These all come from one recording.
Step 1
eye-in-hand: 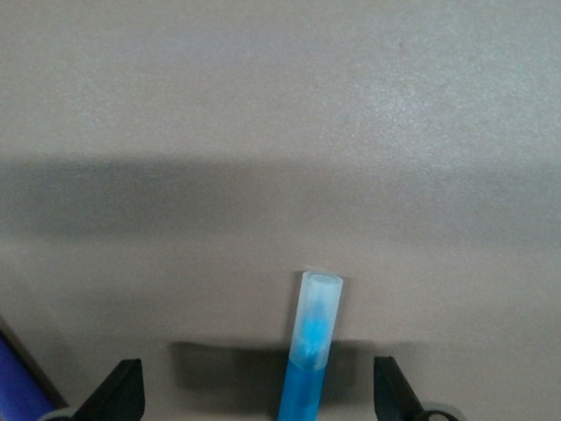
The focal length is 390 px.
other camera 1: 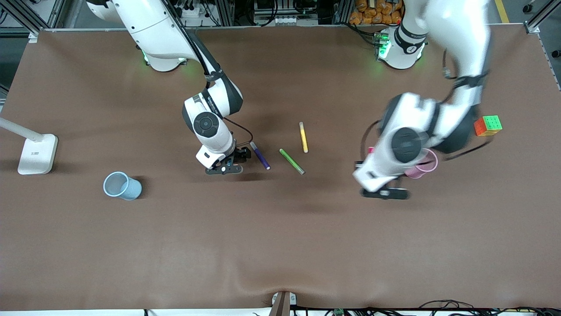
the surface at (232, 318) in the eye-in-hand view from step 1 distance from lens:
158 millimeters.
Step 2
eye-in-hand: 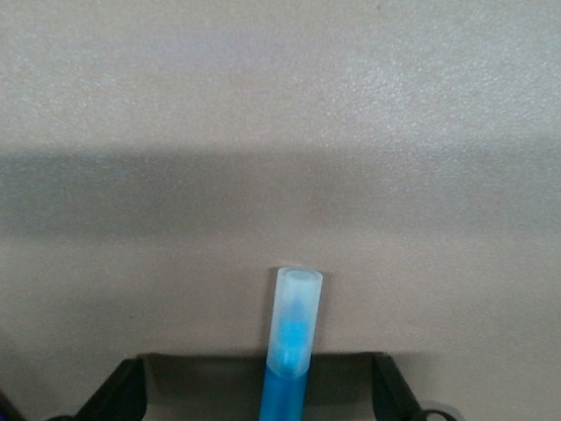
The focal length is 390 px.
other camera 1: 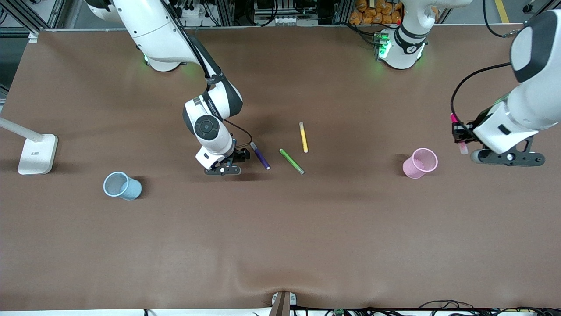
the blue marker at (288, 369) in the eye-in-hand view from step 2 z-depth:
134 millimeters.
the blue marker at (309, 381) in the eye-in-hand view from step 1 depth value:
150 millimeters.
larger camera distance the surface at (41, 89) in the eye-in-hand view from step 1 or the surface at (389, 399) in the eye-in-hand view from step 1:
The surface at (41, 89) in the eye-in-hand view from step 1.
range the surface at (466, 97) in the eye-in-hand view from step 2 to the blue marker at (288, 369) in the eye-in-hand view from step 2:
109 millimeters.
